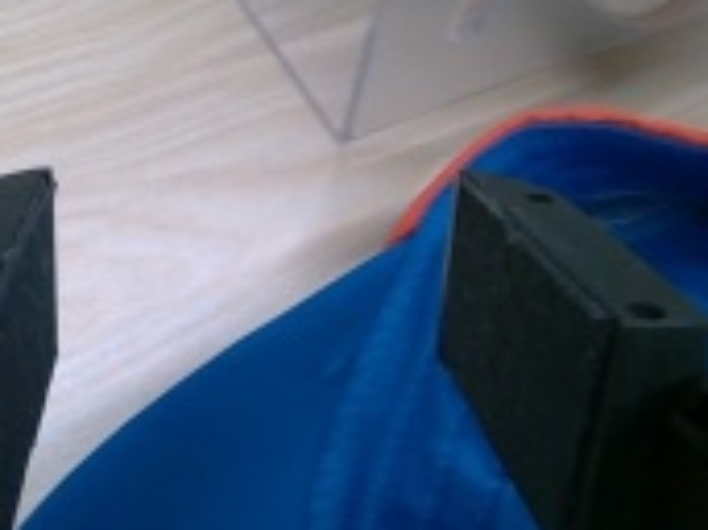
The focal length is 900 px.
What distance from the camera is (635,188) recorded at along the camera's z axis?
0.678 ft

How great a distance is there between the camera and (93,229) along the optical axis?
0.201 meters

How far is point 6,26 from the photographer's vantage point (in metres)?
0.228

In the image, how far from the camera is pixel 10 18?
229 millimetres

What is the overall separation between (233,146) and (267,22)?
4.4cm

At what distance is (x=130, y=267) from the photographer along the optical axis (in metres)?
0.198

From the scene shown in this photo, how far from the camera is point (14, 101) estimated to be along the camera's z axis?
215 mm

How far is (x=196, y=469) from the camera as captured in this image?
0.137 metres

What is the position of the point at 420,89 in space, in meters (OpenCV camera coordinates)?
(0.015, -0.043, 0.224)

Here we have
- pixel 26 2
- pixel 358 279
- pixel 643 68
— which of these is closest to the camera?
pixel 358 279

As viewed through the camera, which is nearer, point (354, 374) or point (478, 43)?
point (354, 374)

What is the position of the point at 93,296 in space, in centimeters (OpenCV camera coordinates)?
(-5.8, 0.7, 19.2)

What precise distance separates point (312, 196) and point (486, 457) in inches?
3.51

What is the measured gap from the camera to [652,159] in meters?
0.187

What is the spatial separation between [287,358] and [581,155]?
0.251 ft

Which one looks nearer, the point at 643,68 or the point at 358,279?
the point at 358,279

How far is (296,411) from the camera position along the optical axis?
14.8 cm

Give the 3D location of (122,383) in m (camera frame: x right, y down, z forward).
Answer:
(-0.049, 0.025, 0.184)

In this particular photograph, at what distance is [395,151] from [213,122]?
0.046 m

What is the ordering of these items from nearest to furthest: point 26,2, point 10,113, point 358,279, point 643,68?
point 358,279, point 10,113, point 26,2, point 643,68

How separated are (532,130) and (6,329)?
0.116 metres

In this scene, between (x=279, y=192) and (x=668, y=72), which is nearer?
(x=279, y=192)

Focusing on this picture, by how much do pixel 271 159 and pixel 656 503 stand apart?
0.156 meters
